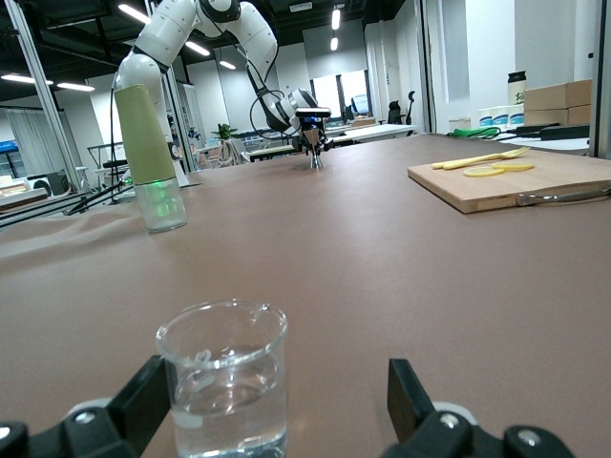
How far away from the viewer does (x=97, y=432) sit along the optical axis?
0.316ft

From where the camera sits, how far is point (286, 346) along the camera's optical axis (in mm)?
230

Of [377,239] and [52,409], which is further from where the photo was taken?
[377,239]

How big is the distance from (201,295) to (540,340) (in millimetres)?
259

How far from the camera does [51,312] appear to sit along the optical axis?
13.80 inches

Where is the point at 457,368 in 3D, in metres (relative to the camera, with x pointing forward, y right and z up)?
(0.186, 0.076, -0.070)

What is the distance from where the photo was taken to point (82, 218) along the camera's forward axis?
2.896 ft

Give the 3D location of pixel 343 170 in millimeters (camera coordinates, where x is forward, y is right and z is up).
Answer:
(988, 94, 161)

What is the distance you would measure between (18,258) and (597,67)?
0.960 metres

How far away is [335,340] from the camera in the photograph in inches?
9.04

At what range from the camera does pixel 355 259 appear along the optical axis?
357mm

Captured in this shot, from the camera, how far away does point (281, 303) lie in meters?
0.289

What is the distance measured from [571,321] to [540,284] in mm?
47

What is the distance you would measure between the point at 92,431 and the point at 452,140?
1344mm

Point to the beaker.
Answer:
[224, 383]

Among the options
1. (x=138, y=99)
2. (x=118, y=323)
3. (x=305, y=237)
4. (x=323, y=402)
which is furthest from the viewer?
(x=138, y=99)

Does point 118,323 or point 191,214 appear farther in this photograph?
point 191,214

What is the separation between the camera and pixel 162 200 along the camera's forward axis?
0.616 m
